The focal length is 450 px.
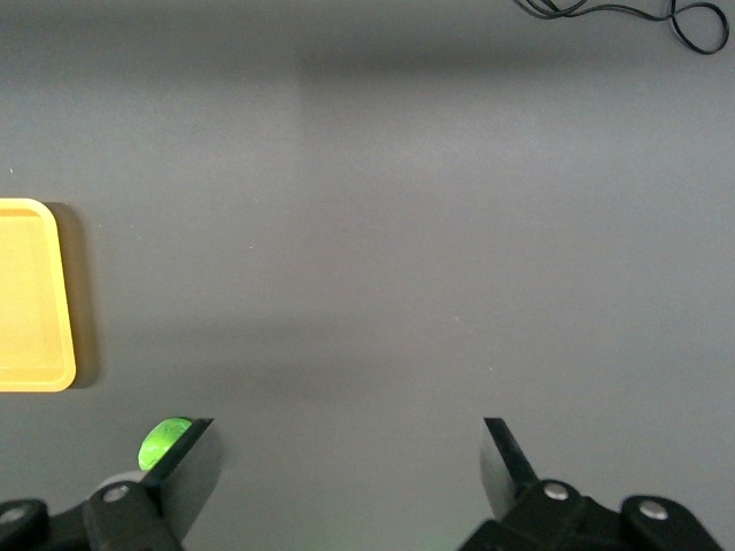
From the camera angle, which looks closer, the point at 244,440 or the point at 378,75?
the point at 378,75

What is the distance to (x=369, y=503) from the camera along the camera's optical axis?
2.153 ft

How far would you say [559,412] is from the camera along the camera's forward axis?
62.1cm

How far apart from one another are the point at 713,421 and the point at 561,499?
692 millimetres

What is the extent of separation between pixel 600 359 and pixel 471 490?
10.36 inches

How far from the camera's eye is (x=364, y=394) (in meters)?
0.63

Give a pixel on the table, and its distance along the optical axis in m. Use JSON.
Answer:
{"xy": [345, 441], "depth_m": 0.640}

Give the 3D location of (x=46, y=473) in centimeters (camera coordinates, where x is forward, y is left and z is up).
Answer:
(66.7, 49.1, -29.8)

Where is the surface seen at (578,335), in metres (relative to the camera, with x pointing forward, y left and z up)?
(0.600, -0.282, -0.079)

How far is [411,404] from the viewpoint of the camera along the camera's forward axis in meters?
0.63

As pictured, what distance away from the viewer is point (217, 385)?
2.073 ft

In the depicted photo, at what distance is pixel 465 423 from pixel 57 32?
74.2 cm

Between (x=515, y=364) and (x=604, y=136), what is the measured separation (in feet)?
1.04

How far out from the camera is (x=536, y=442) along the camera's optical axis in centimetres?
63.0

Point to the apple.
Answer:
(165, 441)

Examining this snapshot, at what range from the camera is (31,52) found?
561 millimetres

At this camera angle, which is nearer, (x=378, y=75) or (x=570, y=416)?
(x=378, y=75)

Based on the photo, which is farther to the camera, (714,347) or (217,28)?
(714,347)

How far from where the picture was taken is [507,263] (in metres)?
0.59
